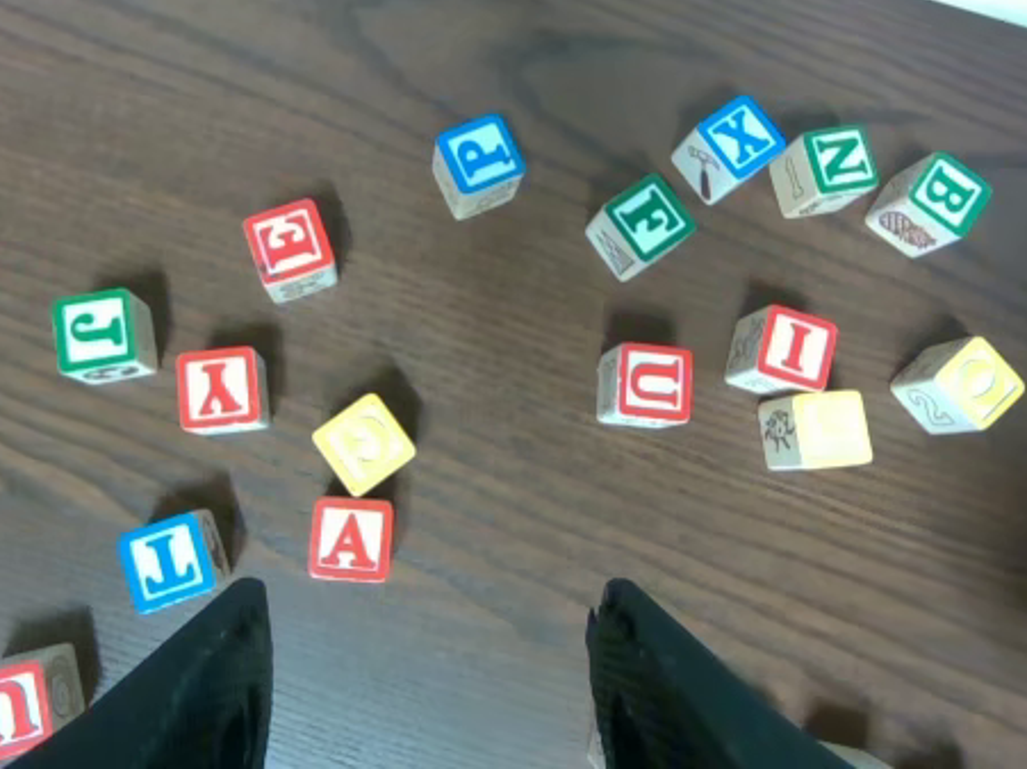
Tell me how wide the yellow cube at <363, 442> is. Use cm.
3.0
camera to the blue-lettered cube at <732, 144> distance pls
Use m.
0.316
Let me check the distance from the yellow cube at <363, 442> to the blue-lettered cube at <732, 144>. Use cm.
20.1
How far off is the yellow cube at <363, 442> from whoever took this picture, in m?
0.286
